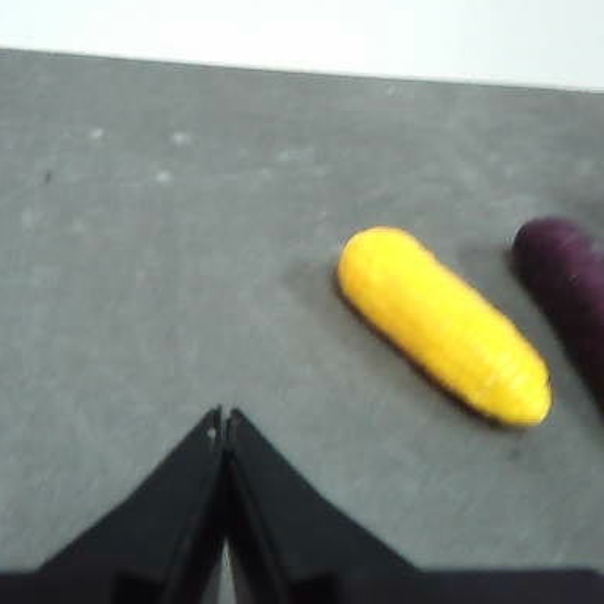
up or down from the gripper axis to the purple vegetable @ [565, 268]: down
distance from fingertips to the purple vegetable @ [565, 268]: 318 mm
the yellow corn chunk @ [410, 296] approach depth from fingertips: 206 mm
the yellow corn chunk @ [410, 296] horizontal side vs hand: right
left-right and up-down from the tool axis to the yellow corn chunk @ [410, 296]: 89 mm right / 52 mm down
